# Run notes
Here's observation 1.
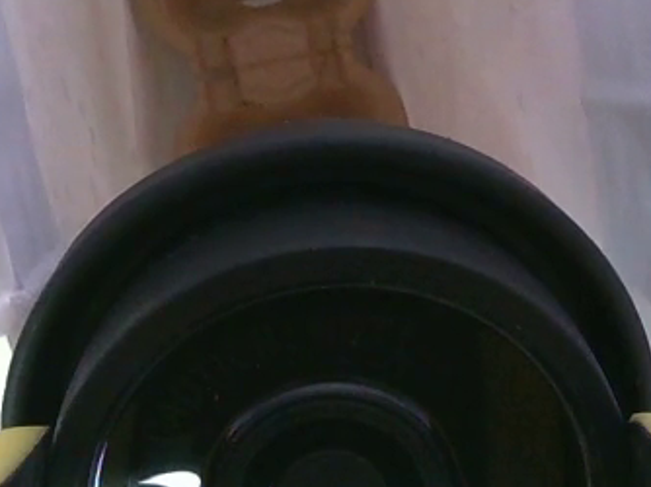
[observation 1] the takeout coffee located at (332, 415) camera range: 83 millimetres.
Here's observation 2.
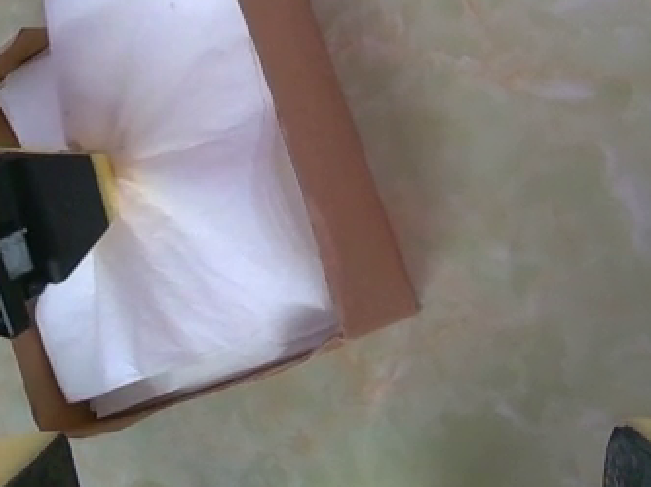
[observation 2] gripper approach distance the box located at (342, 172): 215 millimetres.
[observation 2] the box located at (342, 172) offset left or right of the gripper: Right 4 millimetres.
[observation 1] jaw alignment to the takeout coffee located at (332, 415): Left 1 millimetre; up 12 millimetres.
